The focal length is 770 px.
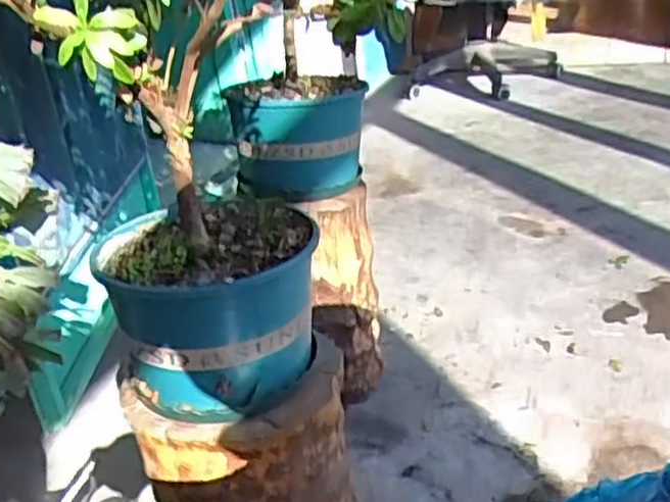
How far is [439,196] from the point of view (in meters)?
1.881

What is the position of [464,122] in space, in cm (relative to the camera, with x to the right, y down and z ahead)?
(39.8, -39.5, 237.4)

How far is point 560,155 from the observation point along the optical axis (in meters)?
2.046

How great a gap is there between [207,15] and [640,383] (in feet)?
2.945

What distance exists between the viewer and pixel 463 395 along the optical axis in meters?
1.178

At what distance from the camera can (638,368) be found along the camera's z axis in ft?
3.948

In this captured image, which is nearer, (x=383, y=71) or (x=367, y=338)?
(x=367, y=338)

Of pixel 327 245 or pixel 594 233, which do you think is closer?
pixel 327 245

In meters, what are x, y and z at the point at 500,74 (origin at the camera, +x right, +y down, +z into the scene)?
(0.599, -0.637, 2.787)

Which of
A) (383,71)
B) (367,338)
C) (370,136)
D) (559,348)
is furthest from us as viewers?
(383,71)

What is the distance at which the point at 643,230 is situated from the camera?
164.9 cm

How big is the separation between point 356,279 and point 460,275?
1.524ft

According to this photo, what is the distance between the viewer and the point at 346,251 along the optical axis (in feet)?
3.534

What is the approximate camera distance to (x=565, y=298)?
1406mm

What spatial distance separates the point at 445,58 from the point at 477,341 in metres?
1.763

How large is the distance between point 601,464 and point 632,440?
0.066 meters

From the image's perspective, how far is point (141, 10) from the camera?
21.53 inches

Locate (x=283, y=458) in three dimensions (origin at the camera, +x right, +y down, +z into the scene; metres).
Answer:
(-0.047, 0.188, 0.689)

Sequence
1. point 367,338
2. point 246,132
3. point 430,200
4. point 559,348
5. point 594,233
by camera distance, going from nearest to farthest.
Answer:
1. point 246,132
2. point 367,338
3. point 559,348
4. point 594,233
5. point 430,200

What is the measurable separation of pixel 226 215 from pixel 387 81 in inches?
83.97

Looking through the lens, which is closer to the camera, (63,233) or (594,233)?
(63,233)

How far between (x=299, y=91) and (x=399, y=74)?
6.050 feet

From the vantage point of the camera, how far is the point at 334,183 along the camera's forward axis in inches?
41.64
